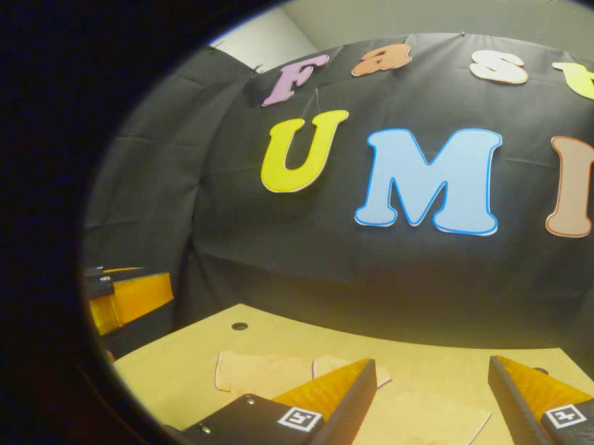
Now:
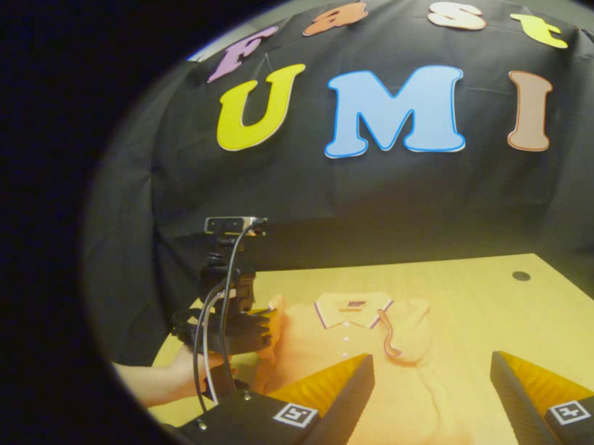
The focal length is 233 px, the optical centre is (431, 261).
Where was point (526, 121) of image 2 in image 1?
[567, 200]
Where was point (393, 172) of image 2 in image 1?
[419, 250]
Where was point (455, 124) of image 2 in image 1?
[489, 202]
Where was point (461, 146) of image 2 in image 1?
[493, 229]
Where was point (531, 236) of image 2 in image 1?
[560, 332]
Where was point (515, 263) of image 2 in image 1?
[537, 357]
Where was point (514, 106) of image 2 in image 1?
[555, 182]
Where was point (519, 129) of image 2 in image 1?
[559, 210]
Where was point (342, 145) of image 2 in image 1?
[372, 212]
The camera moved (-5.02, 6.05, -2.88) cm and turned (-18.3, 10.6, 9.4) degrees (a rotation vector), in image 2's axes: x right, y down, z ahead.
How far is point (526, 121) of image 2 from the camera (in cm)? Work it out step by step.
Same point in image 1: (567, 200)
Lens distortion: too large to triangulate
Depth by eye ≈ 48.2 cm
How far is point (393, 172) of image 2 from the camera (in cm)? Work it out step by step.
Same point in image 1: (419, 250)
Lens distortion: too large to triangulate
Depth by eye ≈ 52.7 cm
